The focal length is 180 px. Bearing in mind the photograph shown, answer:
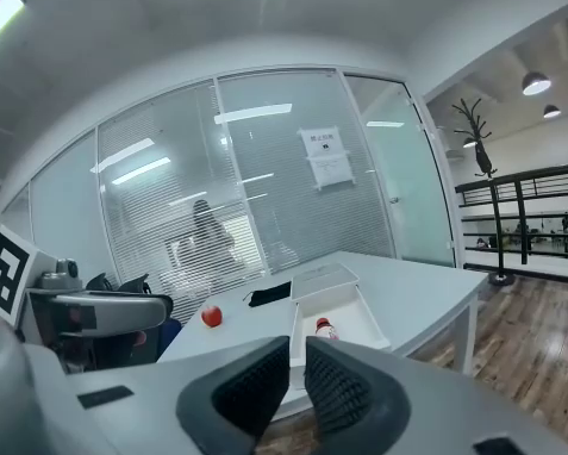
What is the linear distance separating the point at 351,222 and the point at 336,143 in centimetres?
62.5

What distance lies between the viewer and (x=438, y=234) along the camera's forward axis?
1534mm

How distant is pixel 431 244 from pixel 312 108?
183.6 centimetres

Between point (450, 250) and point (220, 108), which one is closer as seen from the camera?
point (220, 108)

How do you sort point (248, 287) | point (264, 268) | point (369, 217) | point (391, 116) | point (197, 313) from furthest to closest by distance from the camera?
1. point (391, 116)
2. point (369, 217)
3. point (264, 268)
4. point (248, 287)
5. point (197, 313)

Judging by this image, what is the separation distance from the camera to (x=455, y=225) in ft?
4.770

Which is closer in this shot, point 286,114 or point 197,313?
point 197,313

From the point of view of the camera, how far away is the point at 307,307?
0.438 meters

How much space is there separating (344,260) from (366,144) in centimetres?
102.3

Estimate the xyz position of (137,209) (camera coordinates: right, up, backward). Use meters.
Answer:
(-1.011, 0.146, -1.080)

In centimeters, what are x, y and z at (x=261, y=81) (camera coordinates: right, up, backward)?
(-20.2, 117.4, -125.9)

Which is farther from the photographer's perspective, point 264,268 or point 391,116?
point 391,116

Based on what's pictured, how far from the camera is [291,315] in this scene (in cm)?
52.2

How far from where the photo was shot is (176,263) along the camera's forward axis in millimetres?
1102

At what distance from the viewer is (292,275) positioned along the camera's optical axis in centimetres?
101.1

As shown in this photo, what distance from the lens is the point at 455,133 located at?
80.53 inches

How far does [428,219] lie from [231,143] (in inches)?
79.86

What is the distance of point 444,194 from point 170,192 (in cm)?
248.9

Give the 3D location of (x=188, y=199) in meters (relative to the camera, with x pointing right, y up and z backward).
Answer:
(-0.632, 0.192, -1.139)

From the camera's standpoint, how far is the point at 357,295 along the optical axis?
1.342ft

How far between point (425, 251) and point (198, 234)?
2.262m

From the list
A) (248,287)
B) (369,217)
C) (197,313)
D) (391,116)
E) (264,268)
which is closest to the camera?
(197,313)

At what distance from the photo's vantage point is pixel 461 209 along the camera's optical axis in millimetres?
1572
